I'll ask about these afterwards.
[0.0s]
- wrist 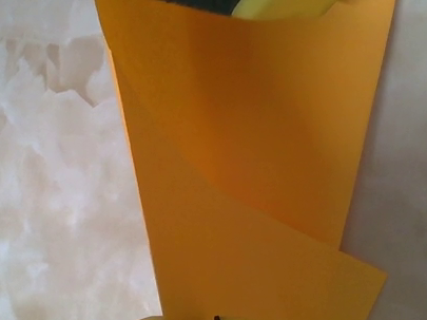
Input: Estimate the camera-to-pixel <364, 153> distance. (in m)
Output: roughly 0.113 metres
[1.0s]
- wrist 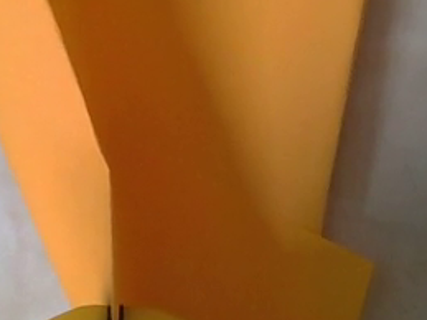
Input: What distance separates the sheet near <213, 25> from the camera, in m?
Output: roughly 0.085 metres
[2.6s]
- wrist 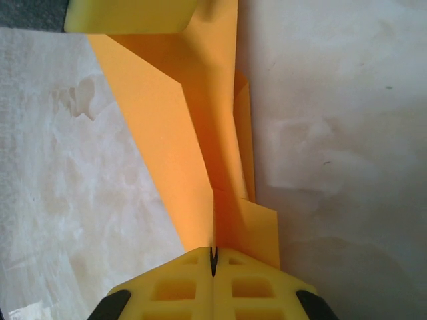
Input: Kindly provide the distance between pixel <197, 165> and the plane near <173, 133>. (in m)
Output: roughly 0.017 metres
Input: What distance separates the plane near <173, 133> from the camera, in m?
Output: roughly 0.104 metres
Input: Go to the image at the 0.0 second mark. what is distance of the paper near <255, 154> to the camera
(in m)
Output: roughly 0.126 metres
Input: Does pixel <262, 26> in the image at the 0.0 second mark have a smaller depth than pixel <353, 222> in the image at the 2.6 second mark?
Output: no
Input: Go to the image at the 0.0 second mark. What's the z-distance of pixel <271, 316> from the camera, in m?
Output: roughly 0.108 metres
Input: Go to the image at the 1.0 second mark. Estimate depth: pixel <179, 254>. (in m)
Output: roughly 0.087 metres
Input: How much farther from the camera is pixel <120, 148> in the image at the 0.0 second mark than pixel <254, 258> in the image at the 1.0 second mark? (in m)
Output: 0.074 metres
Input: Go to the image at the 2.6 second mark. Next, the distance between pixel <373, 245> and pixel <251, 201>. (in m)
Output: roughly 0.036 metres
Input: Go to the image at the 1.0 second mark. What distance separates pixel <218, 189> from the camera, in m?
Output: roughly 0.087 metres
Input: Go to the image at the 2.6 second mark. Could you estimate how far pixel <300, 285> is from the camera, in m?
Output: roughly 0.065 metres
